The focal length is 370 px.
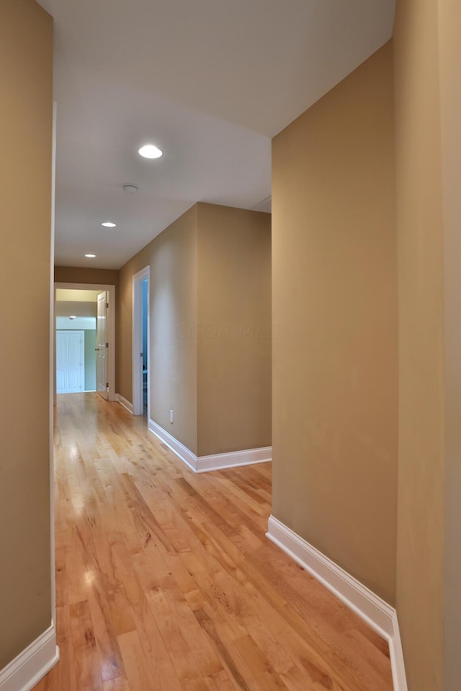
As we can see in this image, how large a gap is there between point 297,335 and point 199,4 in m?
1.52

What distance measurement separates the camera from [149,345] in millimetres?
5012

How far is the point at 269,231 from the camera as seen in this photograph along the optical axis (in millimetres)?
3737

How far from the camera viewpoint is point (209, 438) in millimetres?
3526

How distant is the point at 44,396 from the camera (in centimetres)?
143

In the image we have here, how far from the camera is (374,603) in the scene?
1.65m

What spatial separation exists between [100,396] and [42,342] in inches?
269

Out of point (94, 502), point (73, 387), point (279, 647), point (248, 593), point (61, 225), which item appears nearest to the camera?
point (279, 647)

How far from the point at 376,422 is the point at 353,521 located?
504mm

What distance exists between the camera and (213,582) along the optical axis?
6.40 ft

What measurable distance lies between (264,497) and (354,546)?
50.5 inches

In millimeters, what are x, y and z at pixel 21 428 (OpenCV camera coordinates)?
(-740, 293, 1325)

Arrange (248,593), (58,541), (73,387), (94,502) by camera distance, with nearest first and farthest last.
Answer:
1. (248,593)
2. (58,541)
3. (94,502)
4. (73,387)

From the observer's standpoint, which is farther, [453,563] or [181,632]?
[181,632]

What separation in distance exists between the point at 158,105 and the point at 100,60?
0.39 m

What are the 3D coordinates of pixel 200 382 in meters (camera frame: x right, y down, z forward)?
(-0.28, 0.34, 3.47)

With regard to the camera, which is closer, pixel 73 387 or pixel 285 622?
pixel 285 622

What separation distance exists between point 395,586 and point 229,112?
241cm

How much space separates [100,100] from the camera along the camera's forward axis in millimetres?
1897

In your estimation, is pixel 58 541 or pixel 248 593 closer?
pixel 248 593

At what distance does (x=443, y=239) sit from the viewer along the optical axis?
77cm

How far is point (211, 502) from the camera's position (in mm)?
2882

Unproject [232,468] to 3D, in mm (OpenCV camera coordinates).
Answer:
(14, 1163, 3593)
